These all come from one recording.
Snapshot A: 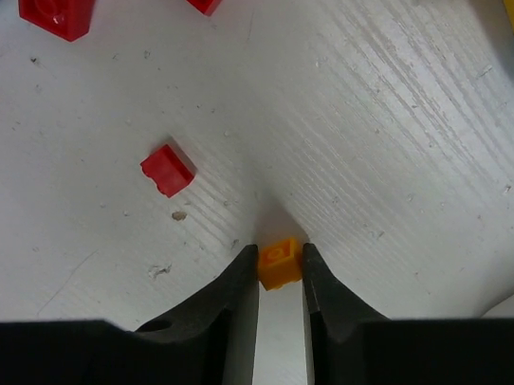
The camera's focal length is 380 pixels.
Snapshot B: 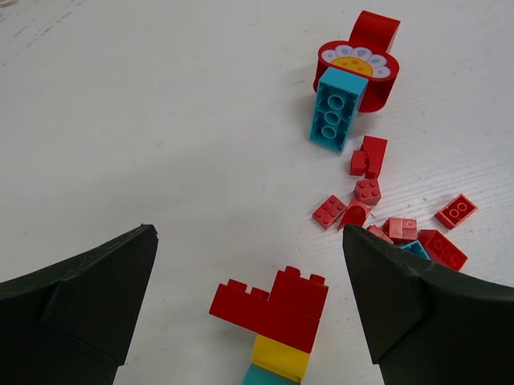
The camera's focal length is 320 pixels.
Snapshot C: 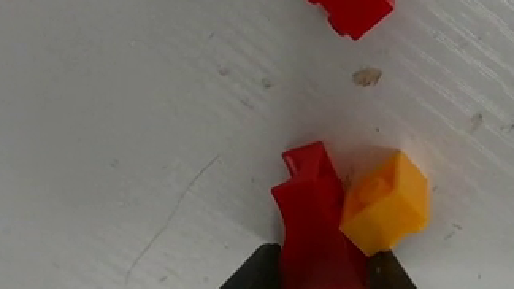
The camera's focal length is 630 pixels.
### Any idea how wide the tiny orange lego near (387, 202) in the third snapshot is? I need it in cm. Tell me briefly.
2.2cm or so.

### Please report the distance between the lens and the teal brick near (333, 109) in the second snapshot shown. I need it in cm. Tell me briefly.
Around 24.4cm.

